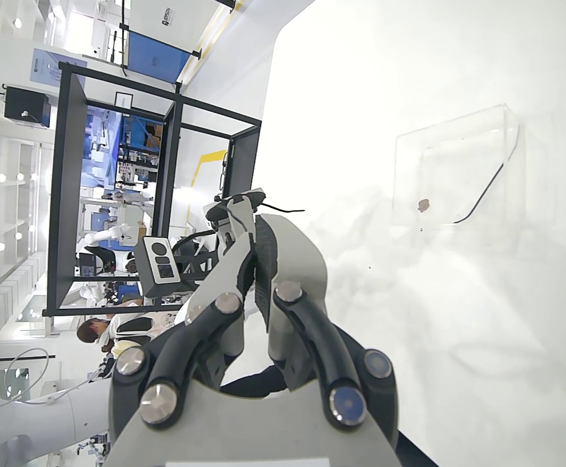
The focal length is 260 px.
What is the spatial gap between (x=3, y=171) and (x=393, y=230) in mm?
6162

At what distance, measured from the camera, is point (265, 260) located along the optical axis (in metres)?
0.11

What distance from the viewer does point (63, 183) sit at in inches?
27.92

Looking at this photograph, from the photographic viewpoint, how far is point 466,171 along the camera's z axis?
0.798 ft

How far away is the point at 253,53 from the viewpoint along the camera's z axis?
2217 millimetres

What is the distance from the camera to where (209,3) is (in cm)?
277.4

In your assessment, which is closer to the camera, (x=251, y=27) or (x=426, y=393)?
(x=426, y=393)

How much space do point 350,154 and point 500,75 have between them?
0.600 feet

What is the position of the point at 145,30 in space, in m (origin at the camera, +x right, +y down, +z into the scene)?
(-1.993, -2.929, 3.233)

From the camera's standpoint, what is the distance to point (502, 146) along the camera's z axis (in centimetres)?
22.0

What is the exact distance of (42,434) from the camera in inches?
14.03

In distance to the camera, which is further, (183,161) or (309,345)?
(183,161)

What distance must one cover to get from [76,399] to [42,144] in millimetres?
5763

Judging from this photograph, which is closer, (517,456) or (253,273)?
(253,273)

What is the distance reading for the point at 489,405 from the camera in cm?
22.1

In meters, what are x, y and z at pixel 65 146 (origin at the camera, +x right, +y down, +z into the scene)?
(-0.661, -0.258, 0.692)
